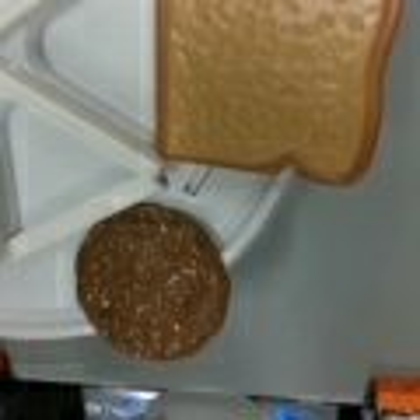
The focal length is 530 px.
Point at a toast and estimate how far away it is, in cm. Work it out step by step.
Location: (250, 85)
Edges: (159, 91), (379, 91)
Size in pixels = 379 - 159 = 220 px
Actual size ≈ 7.9 cm
Depth = focal length · actual size / size in pixels = 530 · 7.9 / 220 = 19.0 cm
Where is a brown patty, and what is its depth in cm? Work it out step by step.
Location: (152, 285)
Edges: (117, 214), (186, 352)
Size in pixels = √((186 - 117)² + (352 - 214)²) = 154 px
Actual size ≈ 7.0 cm
Depth = focal length · actual size / size in pixels = 530 · 7.0 / 154 = 24.1 cm
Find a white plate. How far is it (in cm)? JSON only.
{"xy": [103, 50], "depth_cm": 20.6}
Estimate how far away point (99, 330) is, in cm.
24.9
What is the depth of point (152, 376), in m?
0.38
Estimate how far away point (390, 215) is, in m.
0.31
